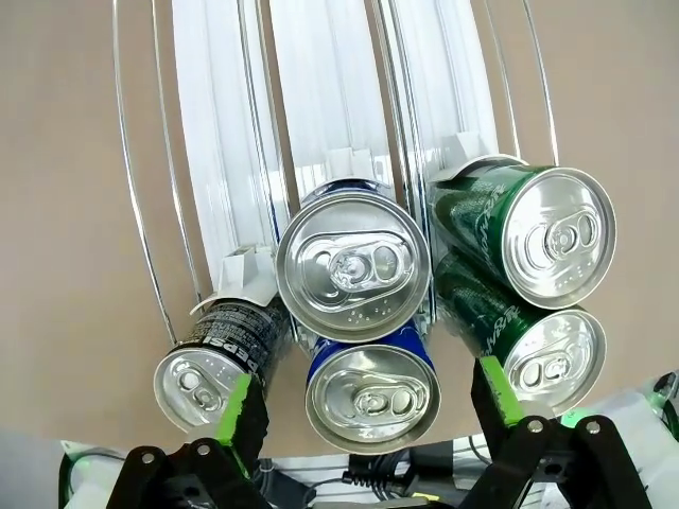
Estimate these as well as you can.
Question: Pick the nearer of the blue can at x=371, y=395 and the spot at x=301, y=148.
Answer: Should be the blue can at x=371, y=395.

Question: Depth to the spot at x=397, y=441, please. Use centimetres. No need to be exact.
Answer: Its depth is about 14 centimetres.

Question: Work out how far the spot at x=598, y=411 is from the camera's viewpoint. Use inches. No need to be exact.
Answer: 18 inches.

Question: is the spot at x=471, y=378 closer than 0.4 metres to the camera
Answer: Yes

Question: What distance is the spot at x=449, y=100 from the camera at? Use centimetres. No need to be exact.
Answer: The spot at x=449, y=100 sits about 24 centimetres away.

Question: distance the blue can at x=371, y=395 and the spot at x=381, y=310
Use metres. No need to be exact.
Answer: Close to 0.03 metres.

